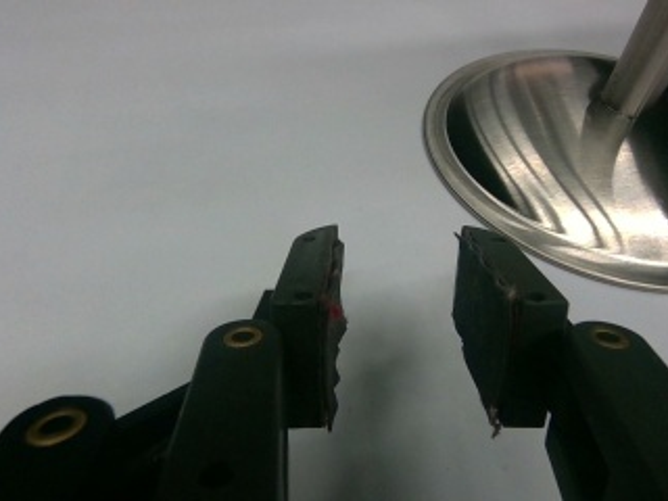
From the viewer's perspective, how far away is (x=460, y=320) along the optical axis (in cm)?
9.2

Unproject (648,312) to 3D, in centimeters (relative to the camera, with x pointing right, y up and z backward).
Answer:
(9.2, -1.8, -12.8)

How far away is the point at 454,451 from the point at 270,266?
7.3 centimetres

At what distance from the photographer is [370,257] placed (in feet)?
0.466

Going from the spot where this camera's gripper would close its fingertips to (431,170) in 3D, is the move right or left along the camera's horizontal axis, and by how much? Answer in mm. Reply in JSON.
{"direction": "right", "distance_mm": 21}

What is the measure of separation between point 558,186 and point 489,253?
0.302 ft

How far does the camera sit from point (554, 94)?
0.621ft

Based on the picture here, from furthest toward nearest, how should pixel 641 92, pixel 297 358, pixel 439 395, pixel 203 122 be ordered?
pixel 203 122
pixel 641 92
pixel 439 395
pixel 297 358

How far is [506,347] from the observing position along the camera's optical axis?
0.228ft

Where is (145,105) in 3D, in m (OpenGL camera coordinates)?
(-0.080, 0.062, -0.196)

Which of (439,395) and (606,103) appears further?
(606,103)

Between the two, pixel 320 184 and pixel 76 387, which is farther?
pixel 320 184

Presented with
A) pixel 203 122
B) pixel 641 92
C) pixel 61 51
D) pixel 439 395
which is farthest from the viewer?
pixel 61 51

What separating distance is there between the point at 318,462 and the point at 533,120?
0.152 metres

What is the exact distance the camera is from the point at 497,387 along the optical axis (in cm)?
7.2

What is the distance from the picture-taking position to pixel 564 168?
16.0 centimetres

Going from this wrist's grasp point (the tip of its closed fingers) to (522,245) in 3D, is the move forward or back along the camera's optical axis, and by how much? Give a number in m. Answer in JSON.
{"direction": "forward", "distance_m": 0.030}

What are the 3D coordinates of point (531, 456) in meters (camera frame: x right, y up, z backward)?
(0.046, -0.048, -0.104)

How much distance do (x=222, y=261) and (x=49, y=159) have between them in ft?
0.287

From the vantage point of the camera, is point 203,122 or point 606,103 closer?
point 606,103

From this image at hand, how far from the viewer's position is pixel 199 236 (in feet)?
0.488

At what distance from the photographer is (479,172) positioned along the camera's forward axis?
6.33 inches

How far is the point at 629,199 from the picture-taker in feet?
0.495

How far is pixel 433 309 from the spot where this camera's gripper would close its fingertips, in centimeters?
2.4

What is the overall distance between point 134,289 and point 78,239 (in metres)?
0.031

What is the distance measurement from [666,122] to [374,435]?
0.172m

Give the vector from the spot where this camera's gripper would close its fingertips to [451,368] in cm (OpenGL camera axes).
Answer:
(1.5, -2.5, -0.6)
